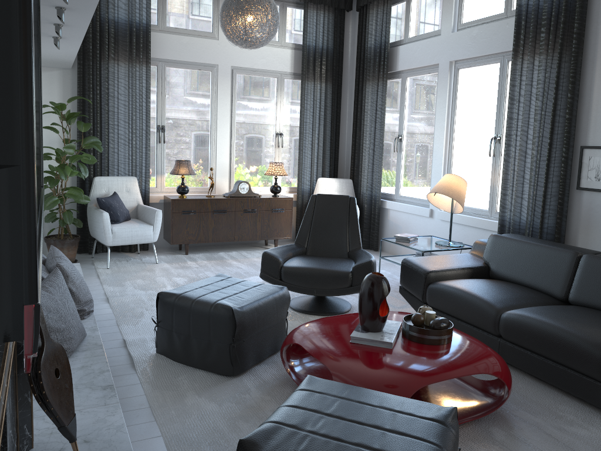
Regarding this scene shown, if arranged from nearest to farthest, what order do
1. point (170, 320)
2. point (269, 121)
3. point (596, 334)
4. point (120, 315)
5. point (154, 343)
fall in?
point (596, 334), point (170, 320), point (154, 343), point (120, 315), point (269, 121)

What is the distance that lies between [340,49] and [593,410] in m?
5.03

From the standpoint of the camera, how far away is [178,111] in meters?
5.81

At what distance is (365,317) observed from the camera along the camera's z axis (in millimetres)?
2470

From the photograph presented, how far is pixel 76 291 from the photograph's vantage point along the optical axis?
3033mm

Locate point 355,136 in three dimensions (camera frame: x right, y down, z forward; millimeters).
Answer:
(683, -847, 6471)

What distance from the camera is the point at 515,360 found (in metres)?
2.85

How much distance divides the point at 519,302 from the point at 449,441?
5.66ft

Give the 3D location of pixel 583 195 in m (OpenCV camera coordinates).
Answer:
(2.10, -0.07, 3.87)

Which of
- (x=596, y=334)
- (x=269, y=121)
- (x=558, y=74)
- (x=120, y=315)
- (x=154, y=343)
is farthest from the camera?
(x=269, y=121)

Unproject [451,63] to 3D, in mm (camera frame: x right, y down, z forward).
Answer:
(1491, -1389, 5130)

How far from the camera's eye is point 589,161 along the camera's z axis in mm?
3803

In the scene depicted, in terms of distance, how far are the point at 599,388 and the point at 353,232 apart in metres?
2.07

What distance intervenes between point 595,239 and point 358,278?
1781 mm

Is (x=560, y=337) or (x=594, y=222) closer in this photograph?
(x=560, y=337)

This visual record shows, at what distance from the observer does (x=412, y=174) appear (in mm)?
5754

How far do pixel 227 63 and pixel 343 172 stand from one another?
2.03m

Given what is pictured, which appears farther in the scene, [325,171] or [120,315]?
[325,171]

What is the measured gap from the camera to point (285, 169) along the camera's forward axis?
647cm

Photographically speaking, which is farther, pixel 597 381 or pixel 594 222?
pixel 594 222

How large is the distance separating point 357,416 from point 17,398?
3.61ft

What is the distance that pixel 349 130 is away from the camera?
679 cm

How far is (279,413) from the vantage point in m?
1.64
